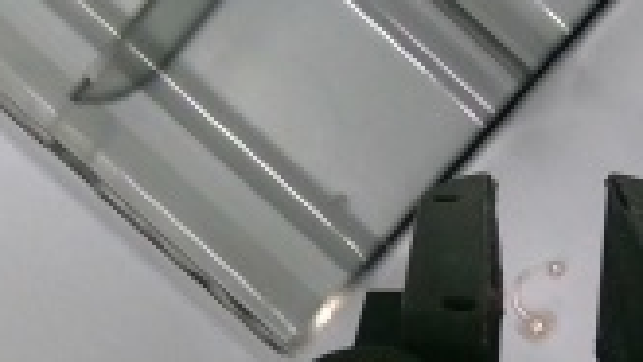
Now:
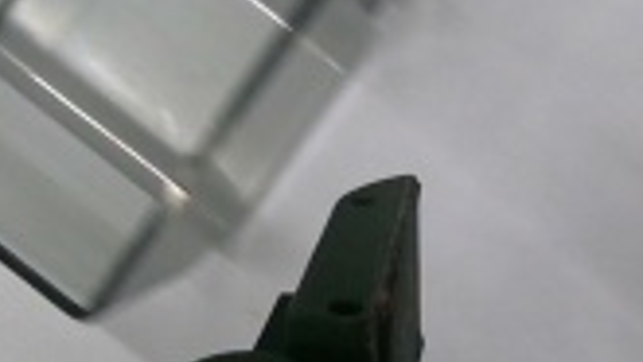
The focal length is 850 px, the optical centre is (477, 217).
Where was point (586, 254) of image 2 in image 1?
out of view
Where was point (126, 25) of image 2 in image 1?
[292, 75]
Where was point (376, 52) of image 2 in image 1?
[520, 118]
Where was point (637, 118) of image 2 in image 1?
out of view
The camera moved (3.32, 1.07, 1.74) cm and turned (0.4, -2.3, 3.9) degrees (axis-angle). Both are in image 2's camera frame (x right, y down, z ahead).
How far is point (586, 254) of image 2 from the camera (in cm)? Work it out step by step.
Same point in image 1: out of view, so can't triangulate
Depth ≈ 15.8 cm
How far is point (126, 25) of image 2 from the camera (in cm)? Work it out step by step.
Same point in image 1: (292, 75)
Lens distortion: small
Corrected for the turn = (292, 75) rotated by (-0.4, 2.3, -3.9) degrees = (319, 94)
Shift in x = 319 - 126 = 193 px
Pixels from centre = 319 - 477 = -158 px
Depth = (focal length · move right - pixels from centre · move ahead) / shift = (850 · 3.32 - (-158) · 1.74) / 193 = (2822 - (-274.92)) / 193 = 3096.92 / 193 = 16.0 cm
